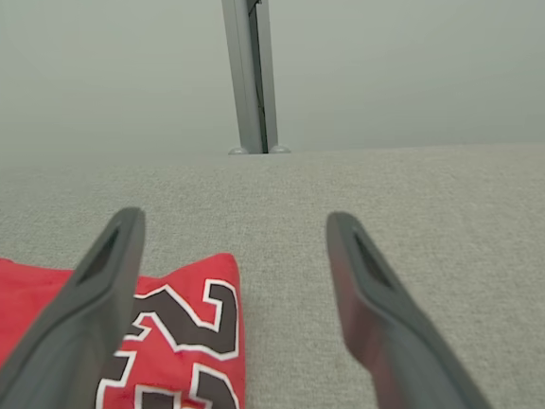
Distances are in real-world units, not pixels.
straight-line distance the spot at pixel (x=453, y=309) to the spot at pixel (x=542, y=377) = 0.051 m
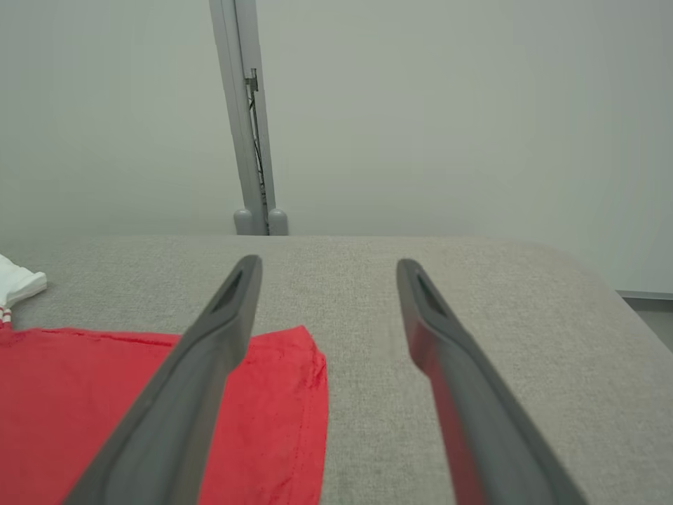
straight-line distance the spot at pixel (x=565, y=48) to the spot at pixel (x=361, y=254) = 0.453 m
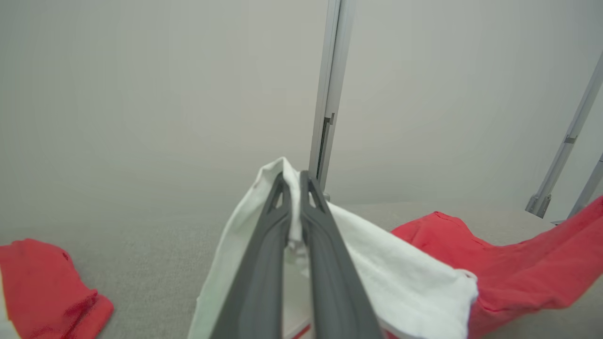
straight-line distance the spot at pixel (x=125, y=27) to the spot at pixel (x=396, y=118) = 0.735 m
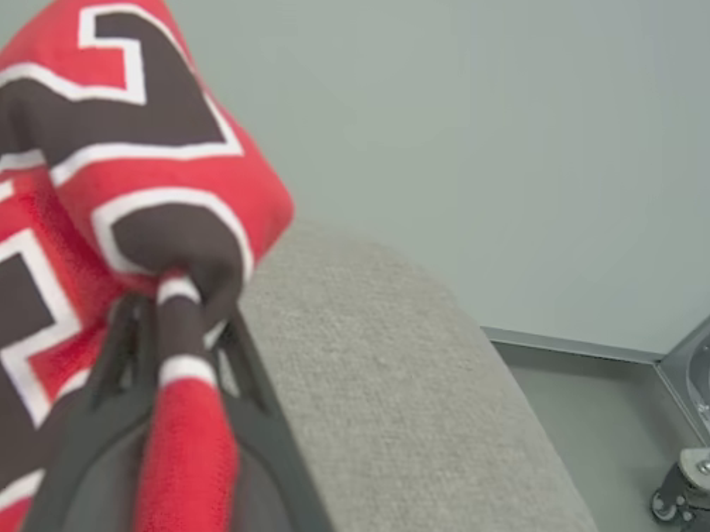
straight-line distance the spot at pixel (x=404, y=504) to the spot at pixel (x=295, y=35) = 0.383 m
